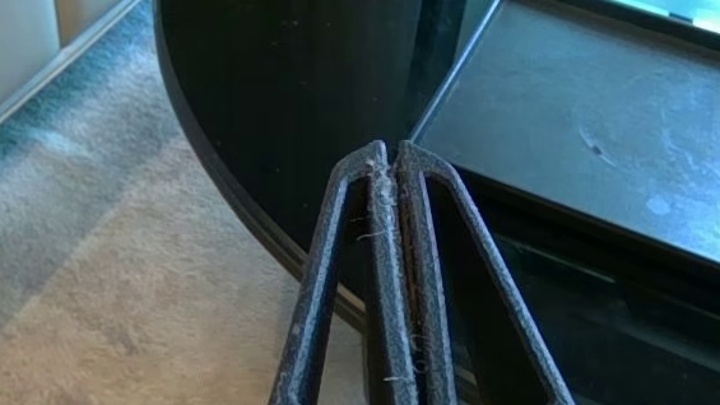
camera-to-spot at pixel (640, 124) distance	23.0 in.
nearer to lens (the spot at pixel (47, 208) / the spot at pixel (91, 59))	The spot at pixel (47, 208).
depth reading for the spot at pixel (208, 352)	36.8 in.
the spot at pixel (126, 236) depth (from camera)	40.9 in.
